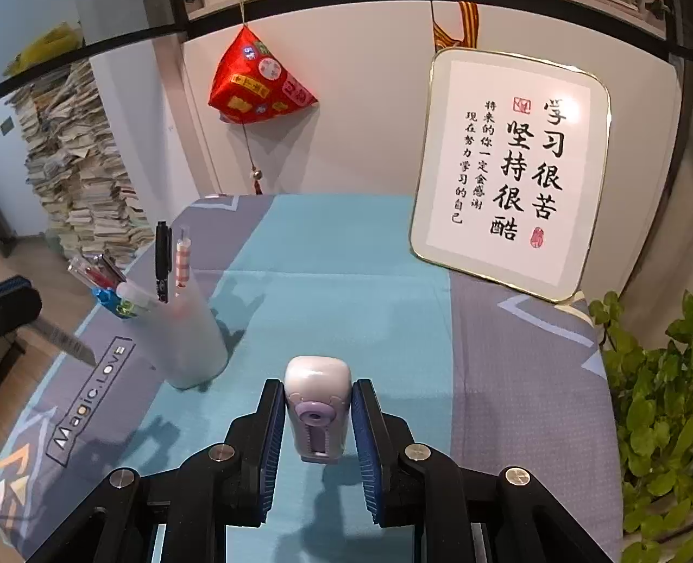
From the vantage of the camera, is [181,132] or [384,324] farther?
[181,132]

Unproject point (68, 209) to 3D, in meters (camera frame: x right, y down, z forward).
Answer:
(-1.191, -0.340, 1.061)

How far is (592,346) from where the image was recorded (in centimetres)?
25.2

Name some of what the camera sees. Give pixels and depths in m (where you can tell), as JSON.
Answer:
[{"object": "translucent pen cup", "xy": [182, 328], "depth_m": 0.226}, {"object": "framed calligraphy card", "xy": [511, 171], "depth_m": 0.291}, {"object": "leafy plant", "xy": [674, 410]}]

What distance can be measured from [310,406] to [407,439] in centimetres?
3.7

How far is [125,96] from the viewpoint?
570 millimetres

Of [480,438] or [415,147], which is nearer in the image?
[480,438]

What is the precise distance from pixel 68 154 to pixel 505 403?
1404 mm

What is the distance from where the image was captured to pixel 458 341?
27.8 cm

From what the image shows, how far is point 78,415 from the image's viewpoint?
23.0cm

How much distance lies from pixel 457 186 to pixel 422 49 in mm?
347

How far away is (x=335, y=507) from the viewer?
182 mm

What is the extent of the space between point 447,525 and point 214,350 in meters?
0.246

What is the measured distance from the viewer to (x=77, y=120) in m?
0.730

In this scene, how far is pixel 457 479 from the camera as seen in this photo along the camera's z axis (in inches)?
2.56

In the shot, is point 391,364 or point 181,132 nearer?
point 391,364

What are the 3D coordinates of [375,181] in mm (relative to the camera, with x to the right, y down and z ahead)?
(62, -210, 683)

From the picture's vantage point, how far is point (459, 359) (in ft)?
0.869
